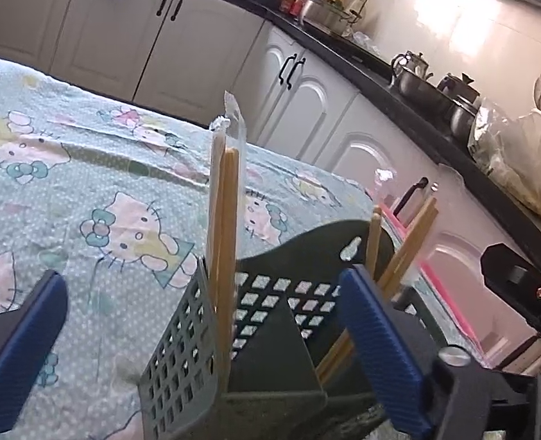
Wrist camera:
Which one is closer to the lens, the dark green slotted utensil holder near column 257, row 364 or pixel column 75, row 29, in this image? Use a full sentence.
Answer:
Between pixel column 75, row 29 and the dark green slotted utensil holder near column 257, row 364, the nearer to the camera turns out to be the dark green slotted utensil holder near column 257, row 364.
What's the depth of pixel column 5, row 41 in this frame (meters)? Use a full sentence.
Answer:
Seen from the camera, pixel column 5, row 41 lies at a depth of 1.272m.
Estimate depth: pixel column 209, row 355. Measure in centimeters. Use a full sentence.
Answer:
Looking through the camera, pixel column 209, row 355 is about 16.6cm away.
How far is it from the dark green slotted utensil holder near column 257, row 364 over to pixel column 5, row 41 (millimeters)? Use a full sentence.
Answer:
A string stretched from the dark green slotted utensil holder near column 257, row 364 to pixel column 5, row 41 would measure 1722mm.
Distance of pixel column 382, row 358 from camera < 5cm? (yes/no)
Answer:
no
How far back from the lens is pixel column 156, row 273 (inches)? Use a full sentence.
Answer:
Pixel column 156, row 273 has a depth from the camera of 13.2in.
